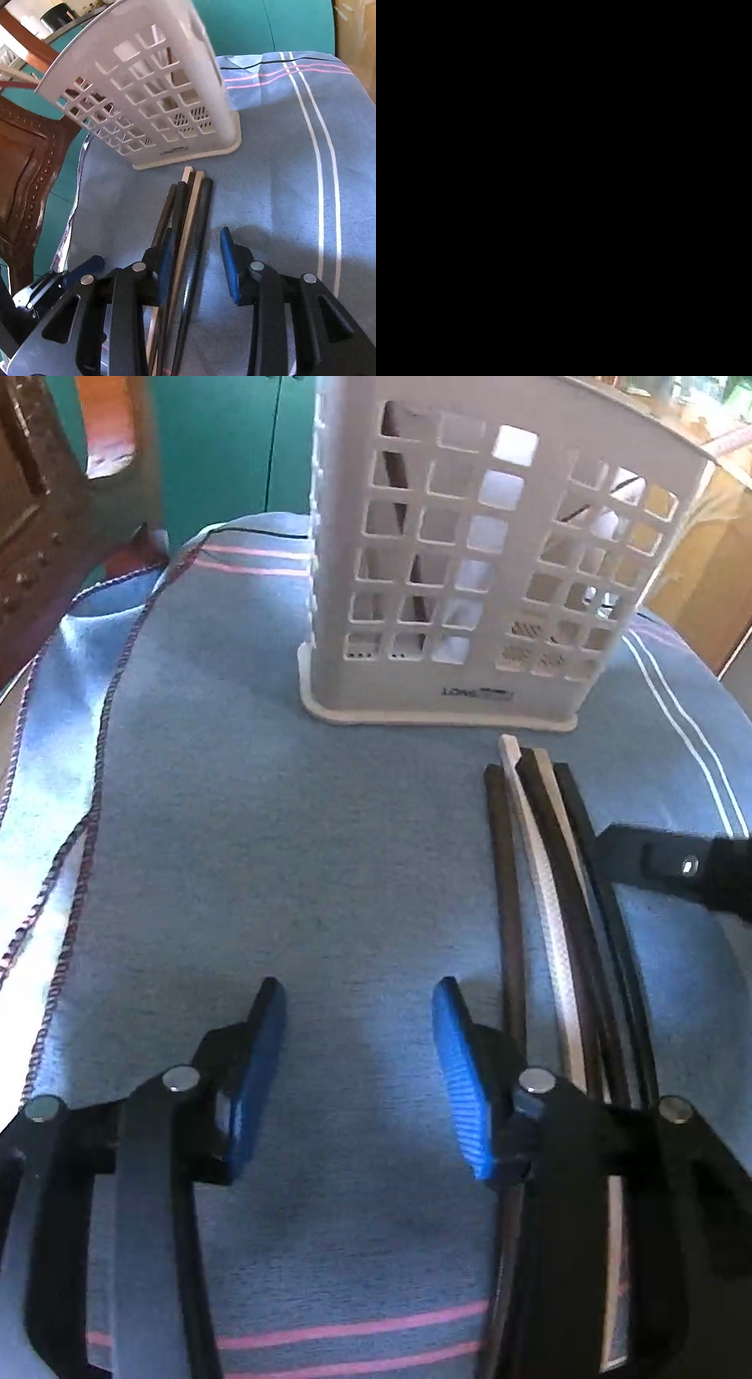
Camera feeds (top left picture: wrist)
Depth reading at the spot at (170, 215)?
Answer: 6.2 in
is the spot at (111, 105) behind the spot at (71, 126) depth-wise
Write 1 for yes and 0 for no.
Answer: 0
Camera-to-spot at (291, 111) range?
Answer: 5.7 in
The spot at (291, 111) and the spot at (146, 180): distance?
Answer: 6.8 in
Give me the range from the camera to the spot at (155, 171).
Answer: 7.6 in
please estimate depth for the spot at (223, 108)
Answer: 5.1 in
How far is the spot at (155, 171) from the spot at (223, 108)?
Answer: 4.0 in
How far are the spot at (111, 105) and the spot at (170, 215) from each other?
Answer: 4.4 in
